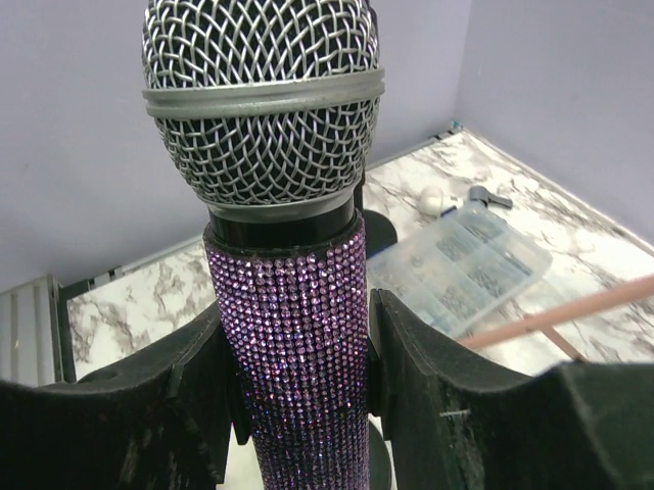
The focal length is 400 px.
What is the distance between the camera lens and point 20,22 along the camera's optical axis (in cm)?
38.9

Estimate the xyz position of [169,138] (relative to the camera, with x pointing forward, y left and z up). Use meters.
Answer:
(0.073, 0.030, 0.020)

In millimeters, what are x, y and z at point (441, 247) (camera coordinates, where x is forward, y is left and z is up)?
(509, -142, 1)

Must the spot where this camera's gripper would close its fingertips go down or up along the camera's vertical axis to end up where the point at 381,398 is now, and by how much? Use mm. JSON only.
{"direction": "down", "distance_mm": 26}

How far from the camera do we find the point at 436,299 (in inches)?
18.44

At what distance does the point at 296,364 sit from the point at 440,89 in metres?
0.73

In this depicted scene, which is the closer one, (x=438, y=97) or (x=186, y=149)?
(x=186, y=149)

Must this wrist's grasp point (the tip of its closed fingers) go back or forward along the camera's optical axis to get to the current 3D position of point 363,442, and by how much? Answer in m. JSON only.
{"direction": "back", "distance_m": 0.033}

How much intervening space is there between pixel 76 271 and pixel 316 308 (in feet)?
2.05

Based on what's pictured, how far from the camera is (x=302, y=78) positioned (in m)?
0.07

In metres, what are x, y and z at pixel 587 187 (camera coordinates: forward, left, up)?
(0.590, -0.382, 0.090)

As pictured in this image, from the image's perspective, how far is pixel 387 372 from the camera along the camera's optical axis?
106 mm

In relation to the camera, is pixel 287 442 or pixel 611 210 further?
pixel 611 210

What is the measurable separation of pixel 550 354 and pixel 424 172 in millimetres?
344

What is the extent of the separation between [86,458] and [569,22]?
65.9 centimetres

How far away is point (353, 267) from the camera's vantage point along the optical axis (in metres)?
0.09

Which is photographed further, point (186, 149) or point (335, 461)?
point (335, 461)

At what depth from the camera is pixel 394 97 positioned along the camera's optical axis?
26.57 inches

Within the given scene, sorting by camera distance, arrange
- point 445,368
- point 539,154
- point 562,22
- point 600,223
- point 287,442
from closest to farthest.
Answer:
point 445,368
point 287,442
point 562,22
point 600,223
point 539,154

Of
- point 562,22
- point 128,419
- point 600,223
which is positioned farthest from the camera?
point 600,223

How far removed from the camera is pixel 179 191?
1.930ft

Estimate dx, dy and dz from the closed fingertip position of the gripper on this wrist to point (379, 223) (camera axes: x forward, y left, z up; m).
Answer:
(0.423, -0.076, 0.055)

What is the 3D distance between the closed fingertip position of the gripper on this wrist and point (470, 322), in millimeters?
346

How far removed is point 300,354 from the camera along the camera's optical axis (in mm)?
93

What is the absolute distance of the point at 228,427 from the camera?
0.348 ft

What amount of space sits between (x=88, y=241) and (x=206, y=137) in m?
0.60

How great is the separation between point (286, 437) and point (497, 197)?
0.57 meters
